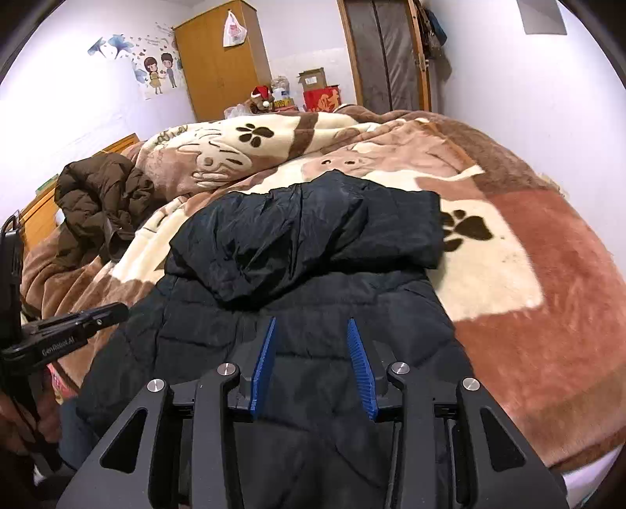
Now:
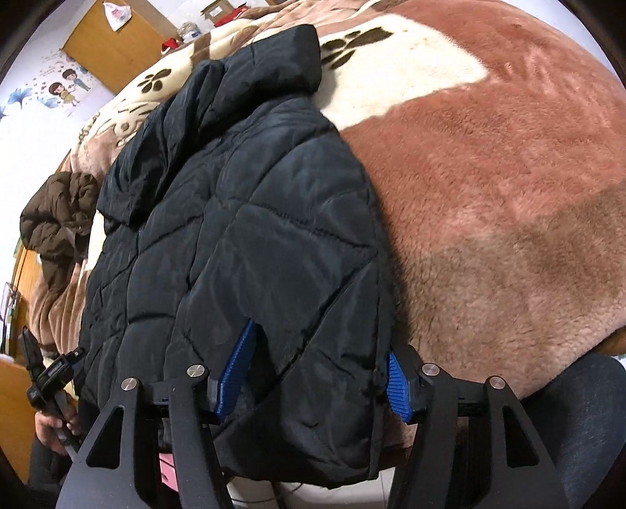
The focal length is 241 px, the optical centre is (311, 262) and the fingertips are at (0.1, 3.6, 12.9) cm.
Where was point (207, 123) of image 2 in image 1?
[346, 258]
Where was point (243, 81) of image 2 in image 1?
[396, 246]
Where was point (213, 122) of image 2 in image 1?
[350, 260]
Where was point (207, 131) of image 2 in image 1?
[339, 263]
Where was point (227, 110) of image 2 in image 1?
[370, 259]
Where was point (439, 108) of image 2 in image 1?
[508, 329]
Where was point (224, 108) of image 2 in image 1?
[369, 256]
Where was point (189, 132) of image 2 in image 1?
[324, 254]
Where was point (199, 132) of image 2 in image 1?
[332, 260]
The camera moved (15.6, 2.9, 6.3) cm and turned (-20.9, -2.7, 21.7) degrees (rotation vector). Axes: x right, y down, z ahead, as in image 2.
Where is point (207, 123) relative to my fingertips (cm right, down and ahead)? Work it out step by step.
Same point in image 1: (346, 258)
Lens distortion: too large to triangulate
Depth ≈ 23.1 cm
Right of the camera ≈ -12.3 cm
Down from the camera ≈ -16.5 cm
Offset = (right, down, depth) − fingertips = (-12.3, -16.5, 23.1) − (0.1, 3.6, 12.9) = (-12.4, -20.1, 10.2) cm
Between the fingers? no
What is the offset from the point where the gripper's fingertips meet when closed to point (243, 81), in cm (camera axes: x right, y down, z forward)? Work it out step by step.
Same point in image 1: (396, 246)
Lens distortion: too large to triangulate
Depth ≈ 20.2 cm
Right of the camera ≈ -7.6 cm
Down from the camera ≈ -20.0 cm
Offset = (right, down, depth) − fingertips = (-7.6, -20.0, 20.2) − (0.1, 3.6, 12.9) = (-7.7, -23.6, 7.3) cm
Between the fingers? no
